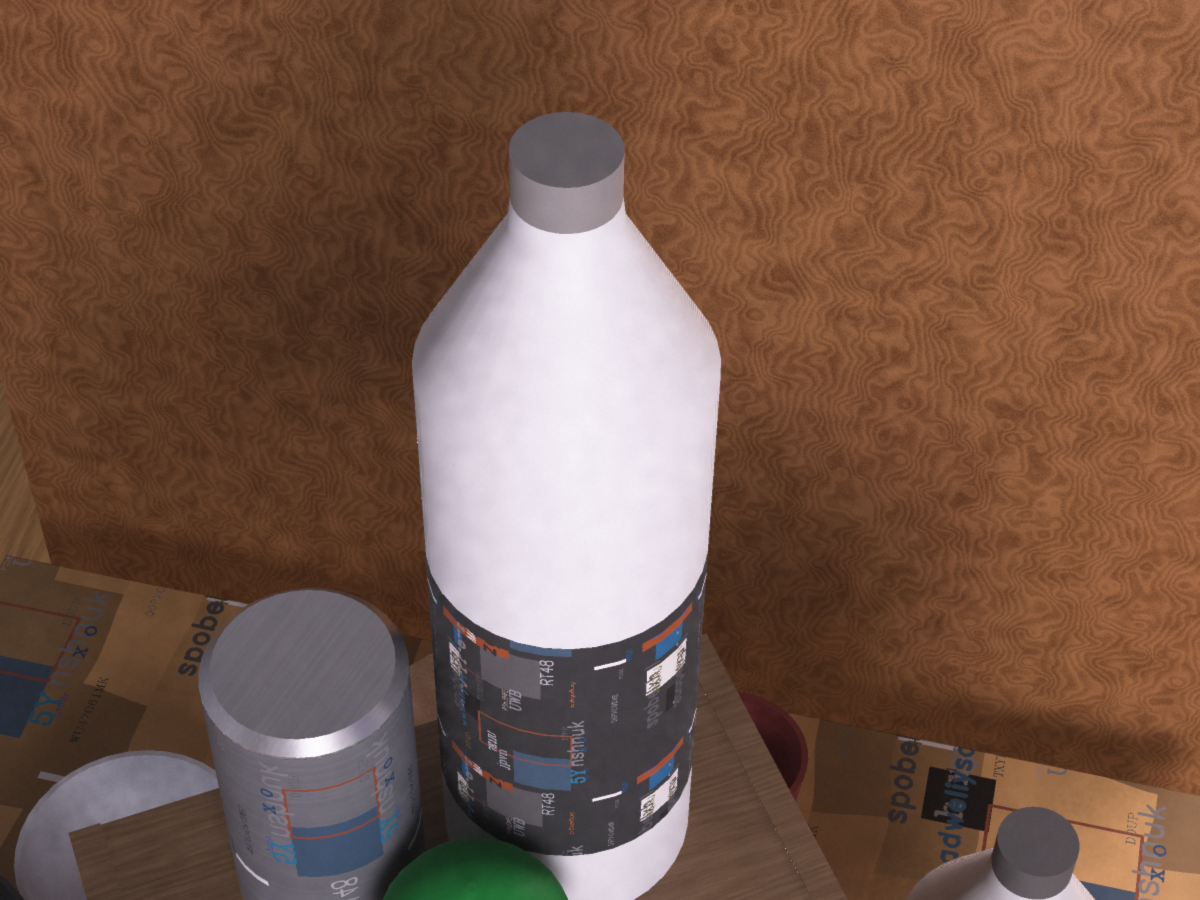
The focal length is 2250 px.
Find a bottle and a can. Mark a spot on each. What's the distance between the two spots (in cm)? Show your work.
Bottle: pixel (568, 522), depth ≈ 62.6 cm
Can: pixel (313, 746), depth ≈ 68.8 cm
Offset across the image ≈ 10.5 cm
Depth offset = 68.8 − 62.6 = 6.2 cm
Total distance = √(offset across the image² + depth offset²) = √(10.5² + 6.2²) = 12.2 cm
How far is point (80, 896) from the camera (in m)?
1.156
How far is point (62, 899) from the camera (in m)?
1.147
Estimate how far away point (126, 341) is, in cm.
123.6
